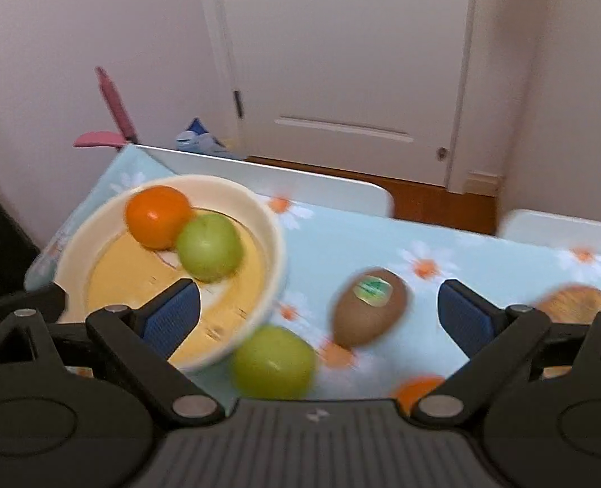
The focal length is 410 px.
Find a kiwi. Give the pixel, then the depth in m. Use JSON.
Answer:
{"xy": [369, 306], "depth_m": 0.280}

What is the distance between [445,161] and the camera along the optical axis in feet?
4.38

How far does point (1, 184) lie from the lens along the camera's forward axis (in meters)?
0.67

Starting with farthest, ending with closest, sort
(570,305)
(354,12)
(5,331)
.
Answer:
1. (354,12)
2. (570,305)
3. (5,331)

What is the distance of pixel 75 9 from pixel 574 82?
103.8 centimetres

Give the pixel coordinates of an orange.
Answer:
(416, 388)

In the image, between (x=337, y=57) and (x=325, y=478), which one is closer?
(x=325, y=478)

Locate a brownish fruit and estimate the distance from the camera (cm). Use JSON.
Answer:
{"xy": [572, 300], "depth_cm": 23.2}

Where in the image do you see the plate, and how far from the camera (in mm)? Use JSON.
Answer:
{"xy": [276, 245], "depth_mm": 322}

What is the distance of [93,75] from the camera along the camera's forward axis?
835 millimetres

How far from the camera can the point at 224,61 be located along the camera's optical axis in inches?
51.36

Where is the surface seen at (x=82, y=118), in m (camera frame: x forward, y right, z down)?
(0.849, -0.510, -0.275)

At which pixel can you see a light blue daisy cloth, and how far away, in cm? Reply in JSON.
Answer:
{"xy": [479, 256], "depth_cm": 33.3}

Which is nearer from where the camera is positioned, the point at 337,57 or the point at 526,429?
the point at 526,429

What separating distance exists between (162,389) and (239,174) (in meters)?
0.34

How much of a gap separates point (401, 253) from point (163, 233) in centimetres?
19.8

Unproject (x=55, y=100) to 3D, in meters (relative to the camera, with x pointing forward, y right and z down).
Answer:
(0.754, -0.533, -0.290)

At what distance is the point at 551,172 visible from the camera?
749 millimetres

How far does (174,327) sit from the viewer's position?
4.47 inches

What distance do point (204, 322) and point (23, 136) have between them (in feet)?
2.22

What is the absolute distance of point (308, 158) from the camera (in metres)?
1.53

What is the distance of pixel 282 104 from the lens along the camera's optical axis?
4.508 feet
